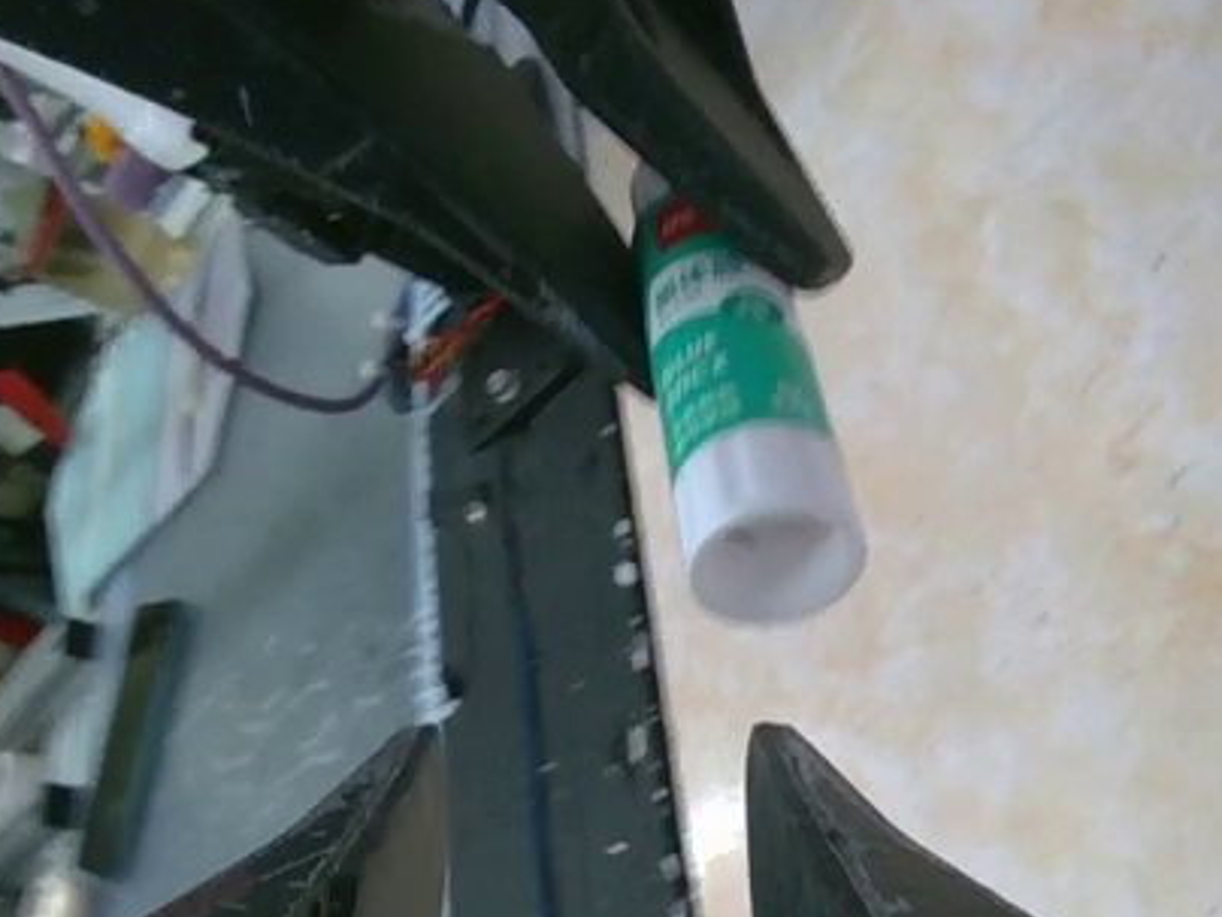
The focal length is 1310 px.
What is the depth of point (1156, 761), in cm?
29.2
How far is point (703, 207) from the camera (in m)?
0.15
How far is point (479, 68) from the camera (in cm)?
18.0
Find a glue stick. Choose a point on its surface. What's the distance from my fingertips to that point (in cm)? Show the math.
Where the fingertips would meet: pixel (598, 752), depth ≈ 14.9 cm
Glue stick: pixel (769, 525), depth ≈ 13.2 cm
Ahead = object depth − fingertip depth = 13.2 − 14.9 = -1.7 cm
Right of the fingertips ≈ 1.8 cm
Down from the fingertips ≈ -2.5 cm
Straight-line distance = √(ahead² + right² + down²) = √((-1.7)² + 1.8² + (-2.5)²) = 3.5 cm
